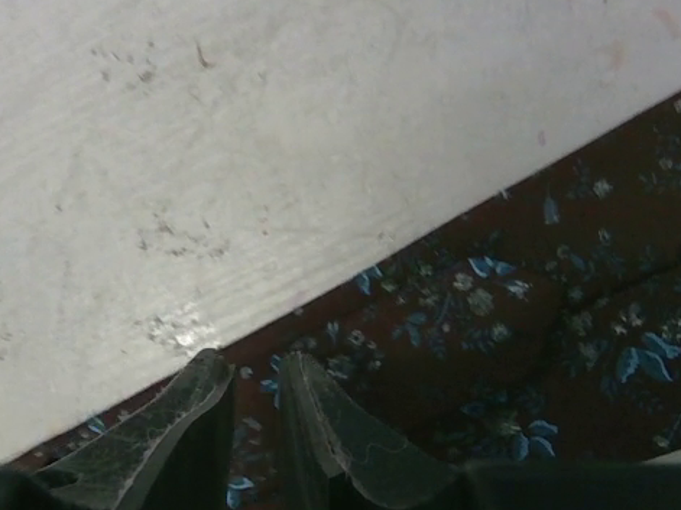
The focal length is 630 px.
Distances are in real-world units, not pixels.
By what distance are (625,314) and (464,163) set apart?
5.5 cm

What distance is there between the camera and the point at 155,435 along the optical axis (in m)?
0.09

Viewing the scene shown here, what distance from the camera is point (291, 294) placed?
0.589ft

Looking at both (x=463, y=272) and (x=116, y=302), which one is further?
(x=116, y=302)

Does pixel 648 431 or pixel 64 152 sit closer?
pixel 648 431

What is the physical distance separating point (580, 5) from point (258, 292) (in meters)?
0.12

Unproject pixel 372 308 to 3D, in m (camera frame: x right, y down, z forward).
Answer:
(0.008, 0.015, 0.172)

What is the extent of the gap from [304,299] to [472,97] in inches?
2.81

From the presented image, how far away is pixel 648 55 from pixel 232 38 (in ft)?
0.37

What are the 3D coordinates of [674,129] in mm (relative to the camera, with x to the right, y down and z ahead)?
(82, -31, 166)

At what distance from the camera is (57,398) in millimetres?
188

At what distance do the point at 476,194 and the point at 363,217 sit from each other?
0.100 feet

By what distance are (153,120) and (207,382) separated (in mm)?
103

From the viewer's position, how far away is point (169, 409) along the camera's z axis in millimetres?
98

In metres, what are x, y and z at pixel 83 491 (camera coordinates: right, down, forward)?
(-0.028, 0.025, 0.063)

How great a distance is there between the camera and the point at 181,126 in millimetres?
189

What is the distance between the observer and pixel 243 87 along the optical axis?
187mm

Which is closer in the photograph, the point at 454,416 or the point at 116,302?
the point at 454,416

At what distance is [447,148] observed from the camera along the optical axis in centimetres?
17.6

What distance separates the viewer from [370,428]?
95 millimetres

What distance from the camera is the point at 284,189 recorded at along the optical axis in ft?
0.60
